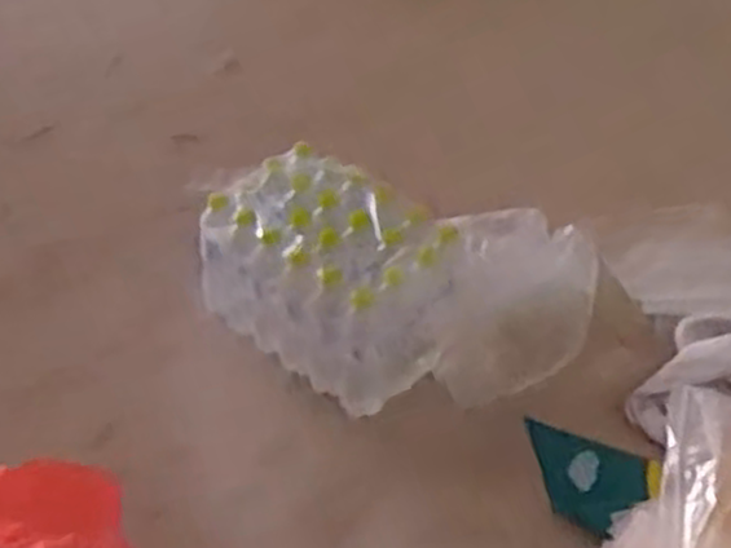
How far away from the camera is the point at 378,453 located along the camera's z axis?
4.873ft

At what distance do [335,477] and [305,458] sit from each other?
5.8 centimetres

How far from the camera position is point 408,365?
1.558 meters

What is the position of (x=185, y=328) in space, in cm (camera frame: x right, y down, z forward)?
(-31.5, 9.6, 173.0)

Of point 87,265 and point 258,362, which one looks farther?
point 87,265

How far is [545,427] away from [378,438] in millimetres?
252

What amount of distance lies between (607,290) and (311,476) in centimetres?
55.4

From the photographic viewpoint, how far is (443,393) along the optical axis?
5.101ft

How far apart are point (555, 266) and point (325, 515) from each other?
0.532 metres

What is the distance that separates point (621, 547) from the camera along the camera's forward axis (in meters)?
0.725

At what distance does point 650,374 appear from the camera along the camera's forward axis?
154.7cm

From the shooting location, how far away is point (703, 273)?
1758 mm

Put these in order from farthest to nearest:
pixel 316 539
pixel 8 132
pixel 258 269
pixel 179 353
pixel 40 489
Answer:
pixel 8 132, pixel 179 353, pixel 258 269, pixel 316 539, pixel 40 489

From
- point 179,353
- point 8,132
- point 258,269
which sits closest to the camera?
point 258,269

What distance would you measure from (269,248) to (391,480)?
38.4cm

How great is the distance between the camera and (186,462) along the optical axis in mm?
1472

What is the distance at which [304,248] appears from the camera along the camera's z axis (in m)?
1.464

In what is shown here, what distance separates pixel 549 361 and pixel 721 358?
0.262 m

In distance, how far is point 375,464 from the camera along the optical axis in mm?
1470

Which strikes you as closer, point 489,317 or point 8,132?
point 489,317

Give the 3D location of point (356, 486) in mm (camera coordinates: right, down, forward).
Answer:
(-13, 308, 1440)

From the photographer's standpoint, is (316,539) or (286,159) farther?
(286,159)

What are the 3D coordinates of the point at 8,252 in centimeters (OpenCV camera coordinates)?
(-66.3, -4.0, 182.2)
